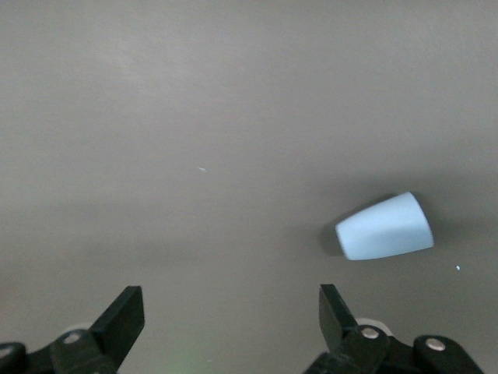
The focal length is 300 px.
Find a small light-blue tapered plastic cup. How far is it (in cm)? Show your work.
Position in the image: (391, 227)
Opposite edges: (342, 248), (425, 217)
Apparent span = √((425 - 342)² + (248 - 217)²) = 89 px
Physical span ≈ 10.9 cm
Distance from the camera = focal length · physical span / apparent span = 300 · 10.9 / 89 = 36.7 cm
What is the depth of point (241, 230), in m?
0.476
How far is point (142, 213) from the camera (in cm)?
48.6
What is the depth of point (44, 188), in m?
0.492
